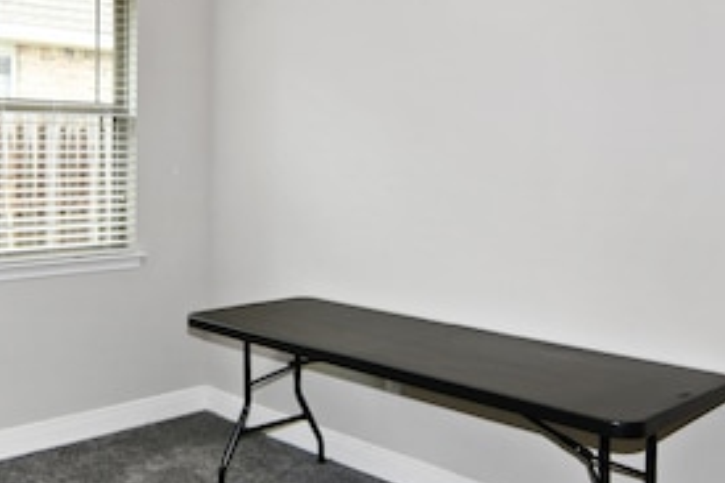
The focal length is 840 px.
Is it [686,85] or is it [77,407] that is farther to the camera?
[77,407]

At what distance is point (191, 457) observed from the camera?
11.9ft

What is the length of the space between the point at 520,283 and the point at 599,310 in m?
0.28

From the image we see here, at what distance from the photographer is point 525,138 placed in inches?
122

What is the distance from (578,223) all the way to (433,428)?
3.27 feet

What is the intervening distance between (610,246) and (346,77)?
1.27 m

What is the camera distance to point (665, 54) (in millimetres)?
2796

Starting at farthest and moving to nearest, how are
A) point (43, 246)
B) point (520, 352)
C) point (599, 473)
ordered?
1. point (43, 246)
2. point (520, 352)
3. point (599, 473)

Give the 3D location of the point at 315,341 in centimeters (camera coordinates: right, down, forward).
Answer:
(-18, 34, 296)

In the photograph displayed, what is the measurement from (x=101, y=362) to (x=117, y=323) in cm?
20

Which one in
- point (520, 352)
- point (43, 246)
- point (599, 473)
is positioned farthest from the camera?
point (43, 246)

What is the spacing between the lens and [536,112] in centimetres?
308

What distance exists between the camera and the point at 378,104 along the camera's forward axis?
11.5ft

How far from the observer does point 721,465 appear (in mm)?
2779

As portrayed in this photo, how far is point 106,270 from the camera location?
3.81 meters

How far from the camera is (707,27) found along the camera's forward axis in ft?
8.88

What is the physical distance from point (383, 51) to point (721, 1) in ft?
4.04

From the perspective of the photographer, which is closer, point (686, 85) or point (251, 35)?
point (686, 85)

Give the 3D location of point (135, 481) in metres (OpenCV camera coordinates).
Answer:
(-0.91, 0.95, 3.33)

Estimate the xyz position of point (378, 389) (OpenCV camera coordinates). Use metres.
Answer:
(0.04, 0.60, 3.63)

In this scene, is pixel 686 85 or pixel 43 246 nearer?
pixel 686 85

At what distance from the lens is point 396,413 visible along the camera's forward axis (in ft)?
11.7

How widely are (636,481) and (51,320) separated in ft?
7.63
